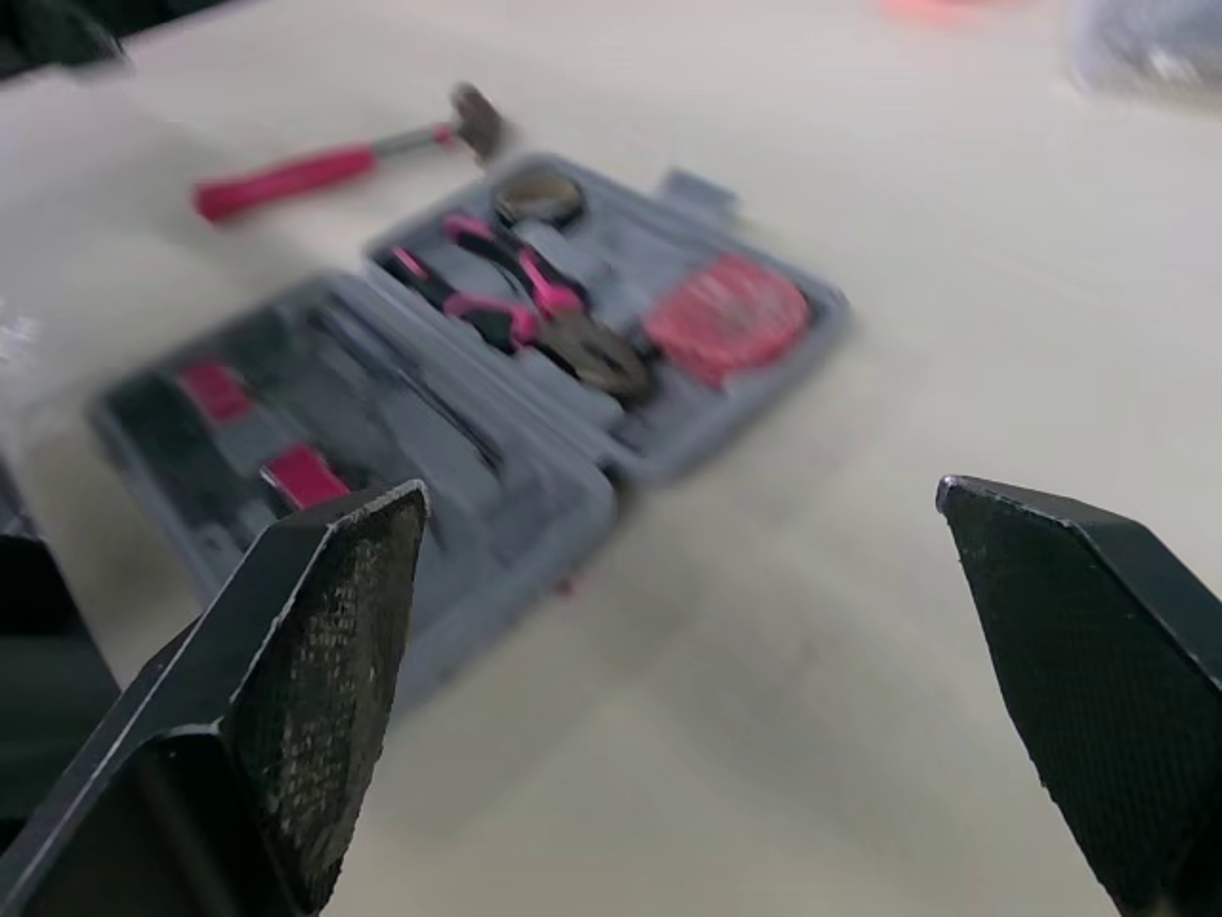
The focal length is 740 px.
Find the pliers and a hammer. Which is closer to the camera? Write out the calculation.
Pliers: pixel (562, 329), depth ~ 29.3 cm
Hammer: pixel (478, 125), depth ~ 42.6 cm
Comparison: 29.3 < 42.6
Answer: pliers
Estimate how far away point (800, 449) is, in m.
0.260
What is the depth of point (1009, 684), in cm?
8.6
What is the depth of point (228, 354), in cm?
31.7
